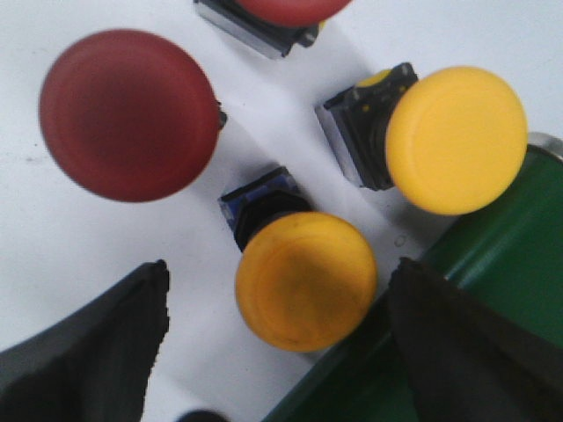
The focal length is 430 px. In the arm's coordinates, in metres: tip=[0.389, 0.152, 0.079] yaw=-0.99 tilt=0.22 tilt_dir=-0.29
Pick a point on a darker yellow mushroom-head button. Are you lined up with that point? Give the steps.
Darker yellow mushroom-head button: pixel (305, 280)
Spot straight below the gripper: (280, 316)
Gap right in the picture ≈ 0.005 m
Gap up in the picture ≈ 0.012 m
Picture right, in the arm's axes = (cos(yaw), sin(yaw)) = (cos(-0.99), sin(-0.99)) = (0.549, -0.836)
Picture up, in the arm's axes = (-sin(yaw), cos(yaw)) = (0.836, 0.549)
Move = gap right · picture right + gap up · picture up = 0.005 · (0.549, -0.836) + 0.012 · (0.836, 0.549) = (0.013, 0.002) m
Target = tip + move = (0.389, 0.152) + (0.013, 0.002) = (0.402, 0.154) m
Length of the move = √(0.013² + 0.002²) = 0.013 m
Lined up (within 0.02 m)? 0.013 < 0.02, so yes
